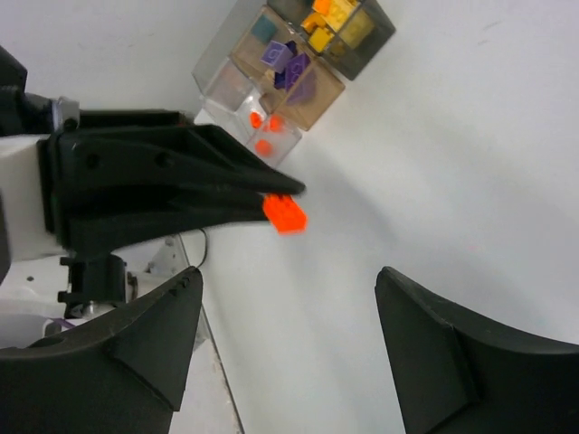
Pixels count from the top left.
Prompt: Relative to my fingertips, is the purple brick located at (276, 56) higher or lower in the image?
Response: higher

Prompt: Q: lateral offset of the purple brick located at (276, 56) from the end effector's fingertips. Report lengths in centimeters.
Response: 2 left

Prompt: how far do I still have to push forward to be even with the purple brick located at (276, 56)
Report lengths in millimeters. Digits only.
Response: 396

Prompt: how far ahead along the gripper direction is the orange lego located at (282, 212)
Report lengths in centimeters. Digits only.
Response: 5

